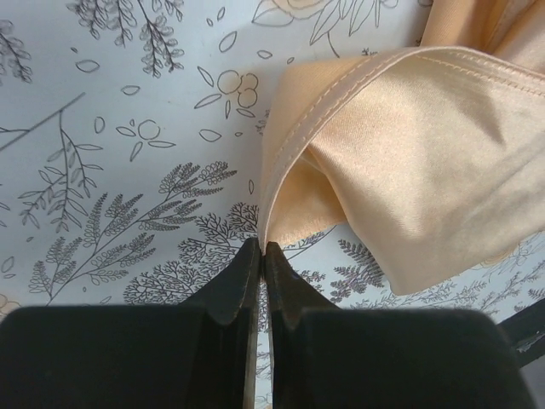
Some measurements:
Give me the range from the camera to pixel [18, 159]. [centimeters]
Around 12.2 cm
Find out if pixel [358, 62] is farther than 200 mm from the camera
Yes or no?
No
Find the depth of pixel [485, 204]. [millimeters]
Around 167 mm
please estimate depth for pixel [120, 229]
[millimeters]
Around 149 mm
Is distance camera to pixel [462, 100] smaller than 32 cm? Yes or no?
Yes
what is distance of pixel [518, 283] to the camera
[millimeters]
Around 281 mm
